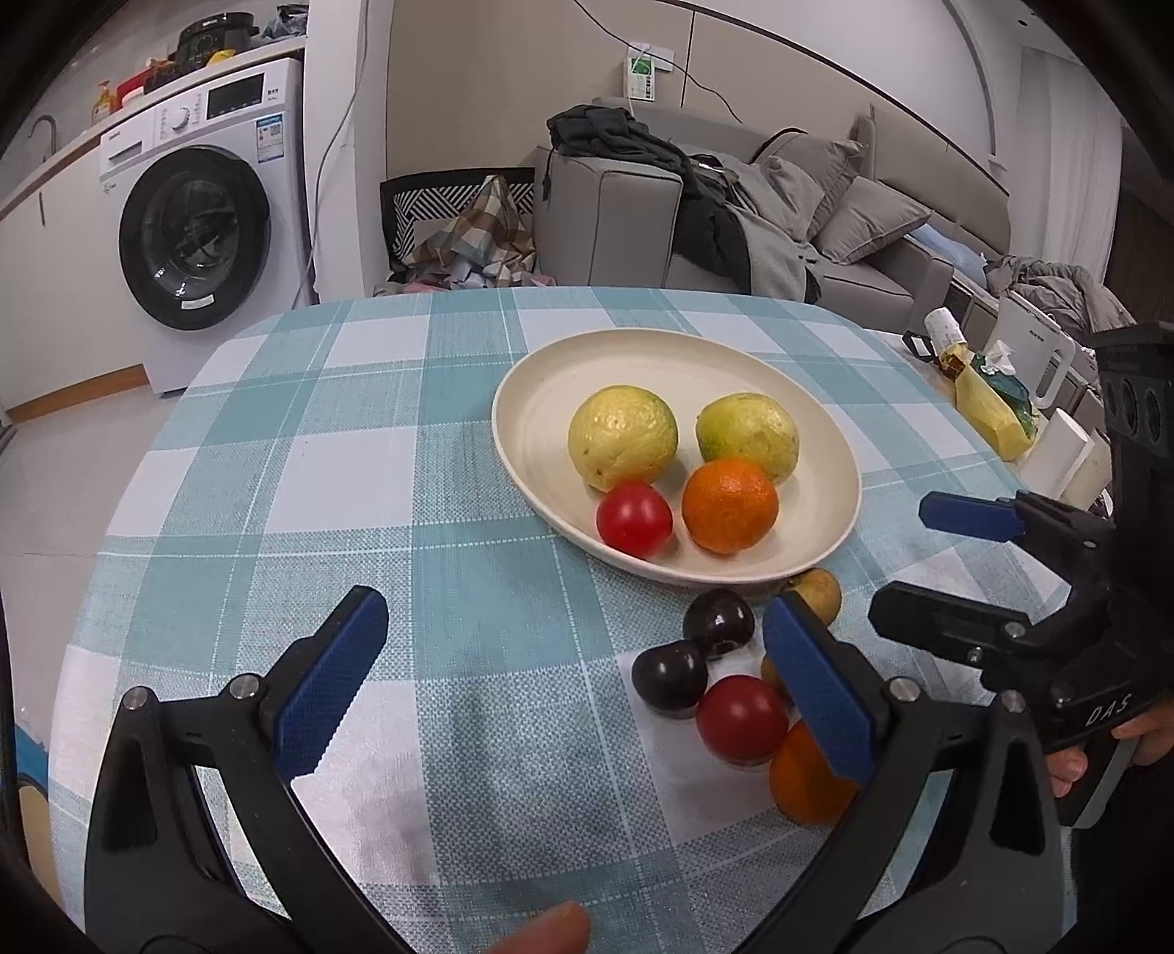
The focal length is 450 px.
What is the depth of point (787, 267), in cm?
92.7
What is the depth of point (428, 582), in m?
0.17
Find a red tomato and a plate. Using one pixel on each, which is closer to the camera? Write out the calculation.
Red tomato: at (633, 518), depth ≈ 16.8 cm
Plate: at (690, 372), depth ≈ 29.5 cm
Depths: 16.8 < 29.5
Closer to the camera: red tomato
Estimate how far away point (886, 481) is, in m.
0.25
